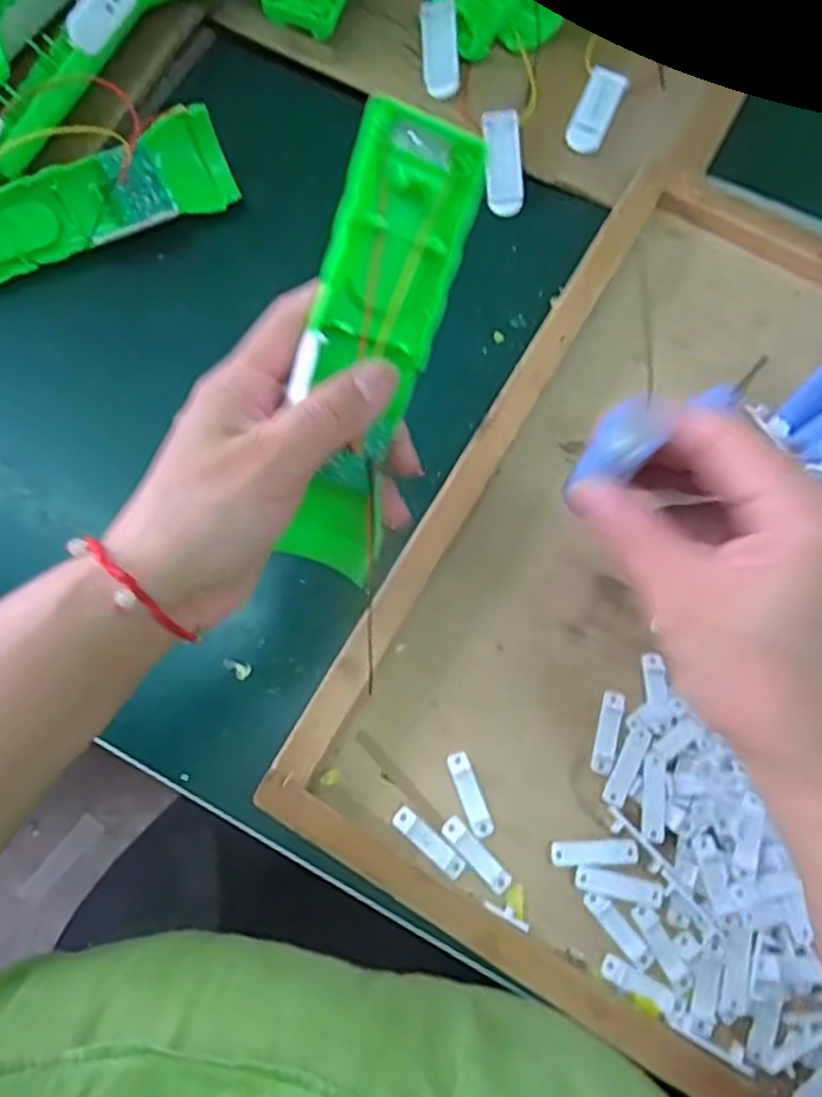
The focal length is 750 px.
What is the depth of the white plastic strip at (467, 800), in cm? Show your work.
Opposite edges: (454, 753), (486, 838)
Actual size: about 4.1 cm
Apparent size = sqrt((486 - 454)^2 + (838 - 753)^2) = 91 px
Distance = focal length * actual size / apparent size = 750 * 4.1 / 91 = 33.8 cm
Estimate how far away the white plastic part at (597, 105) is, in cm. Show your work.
Opposite edges: (612, 71), (576, 153)
Actual size: about 5.4 cm
Apparent size = sqrt((612 - 576)^2 + (153 - 71)^2) = 90 px
Distance = focal length * actual size / apparent size = 750 * 5.4 / 90 = 45.0 cm
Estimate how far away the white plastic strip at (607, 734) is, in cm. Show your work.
Opposite edges: (616, 692), (599, 775)
Actual size: about 3.9 cm
Apparent size = sqrt((616 - 599)^2 + (775 - 692)^2) = 85 px
Distance = focal length * actual size / apparent size = 750 * 3.9 / 85 = 34.4 cm
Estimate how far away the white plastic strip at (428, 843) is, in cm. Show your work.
Opposite edges: (396, 811), (462, 874)
Actual size: about 4.1 cm
Apparent size = sqrt((462 - 396)^2 + (874 - 811)^2) = 91 px
Distance = focal length * actual size / apparent size = 750 * 4.1 / 91 = 33.8 cm
